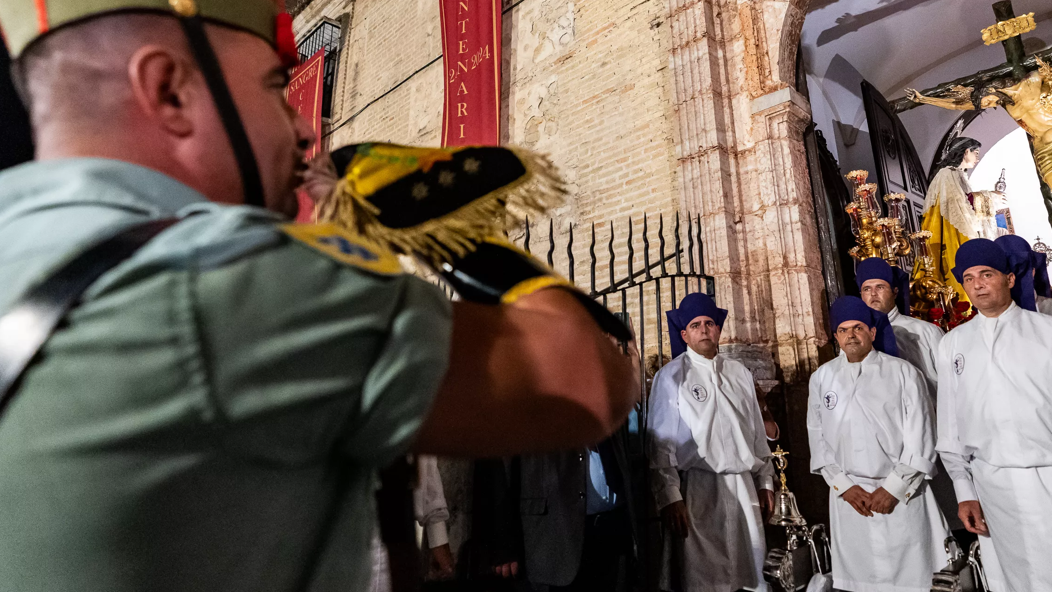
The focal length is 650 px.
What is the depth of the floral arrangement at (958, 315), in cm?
472.3
